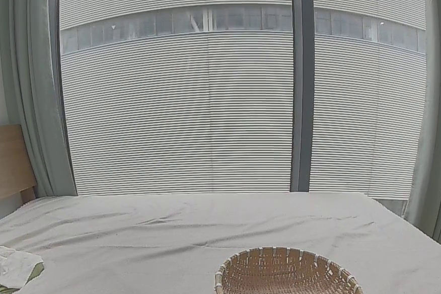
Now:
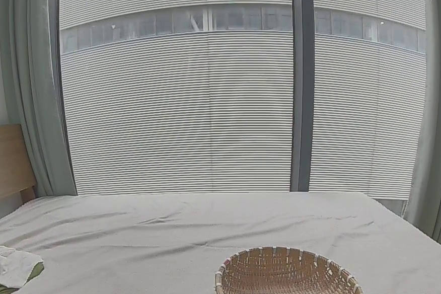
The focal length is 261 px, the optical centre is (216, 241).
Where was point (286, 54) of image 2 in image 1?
[286, 54]
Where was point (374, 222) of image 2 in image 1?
[374, 223]
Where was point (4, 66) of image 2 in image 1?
[5, 67]
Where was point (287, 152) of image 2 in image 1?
[287, 153]
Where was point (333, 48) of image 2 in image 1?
[332, 48]
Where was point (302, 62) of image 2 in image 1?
[302, 62]
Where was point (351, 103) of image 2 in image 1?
[351, 104]
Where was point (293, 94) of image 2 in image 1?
[293, 94]
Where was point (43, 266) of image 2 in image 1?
[43, 266]
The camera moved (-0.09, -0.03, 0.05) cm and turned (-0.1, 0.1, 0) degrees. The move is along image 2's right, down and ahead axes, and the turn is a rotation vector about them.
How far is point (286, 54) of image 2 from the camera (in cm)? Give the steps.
In image 1: (286, 54)
Lens distortion: too large to triangulate
Depth by eye: about 122.0 cm
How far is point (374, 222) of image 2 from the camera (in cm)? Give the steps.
In image 1: (374, 223)
Lens distortion: too large to triangulate
Depth by eye: about 93.9 cm
